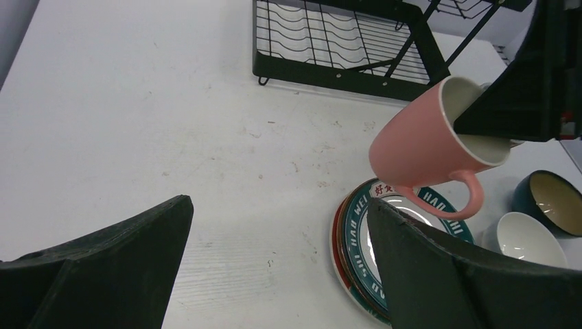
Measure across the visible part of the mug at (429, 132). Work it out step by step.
Real size: about 8.1 cm
Opposite edges: (400, 111), (482, 170)
Size in pixels = sqrt((482 - 400)^2 + (170 - 111)^2) = 101 px
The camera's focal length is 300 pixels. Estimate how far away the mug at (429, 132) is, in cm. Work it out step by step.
Depth = focal length * real size / size in pixels = 300 * 8.1 / 101 = 24.1 cm
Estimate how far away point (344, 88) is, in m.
0.566
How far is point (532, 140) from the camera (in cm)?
21.8
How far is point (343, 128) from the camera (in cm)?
55.0
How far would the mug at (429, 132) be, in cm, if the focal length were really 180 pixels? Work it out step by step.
Depth = focal length * real size / size in pixels = 180 * 8.1 / 101 = 14.4 cm
